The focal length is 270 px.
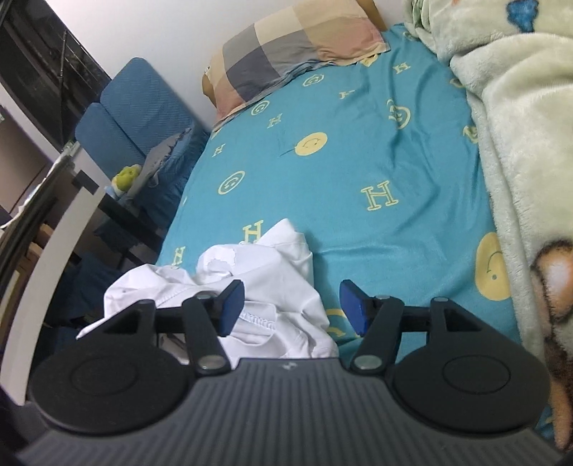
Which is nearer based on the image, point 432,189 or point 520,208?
point 520,208

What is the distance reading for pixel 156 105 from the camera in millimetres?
1189

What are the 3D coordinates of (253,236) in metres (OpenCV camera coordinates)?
(-0.062, 0.022, 0.427)

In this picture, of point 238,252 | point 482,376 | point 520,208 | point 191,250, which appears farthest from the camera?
point 191,250

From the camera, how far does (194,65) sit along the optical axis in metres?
1.098

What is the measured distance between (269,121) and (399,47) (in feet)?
1.496

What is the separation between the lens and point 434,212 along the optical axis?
28.9 cm

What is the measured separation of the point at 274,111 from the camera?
0.730m

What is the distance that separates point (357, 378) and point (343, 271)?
256mm

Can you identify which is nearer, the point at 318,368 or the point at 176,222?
the point at 318,368

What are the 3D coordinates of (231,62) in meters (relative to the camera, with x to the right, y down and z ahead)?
(-0.238, -0.635, 0.902)

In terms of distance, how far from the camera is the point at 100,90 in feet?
3.814

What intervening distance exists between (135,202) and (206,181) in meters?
0.634

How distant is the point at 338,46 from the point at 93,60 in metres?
1.348

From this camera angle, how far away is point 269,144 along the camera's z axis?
0.610 m

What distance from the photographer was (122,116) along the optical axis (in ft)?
3.847

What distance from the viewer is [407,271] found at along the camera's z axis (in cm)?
26.0

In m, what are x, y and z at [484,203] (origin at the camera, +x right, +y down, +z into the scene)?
(0.227, -0.023, 0.256)

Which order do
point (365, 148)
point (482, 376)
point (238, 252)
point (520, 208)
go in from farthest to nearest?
point (365, 148), point (238, 252), point (520, 208), point (482, 376)

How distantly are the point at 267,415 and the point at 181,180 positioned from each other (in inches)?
46.30

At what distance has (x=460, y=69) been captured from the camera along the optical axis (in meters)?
0.276

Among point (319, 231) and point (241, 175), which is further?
point (241, 175)
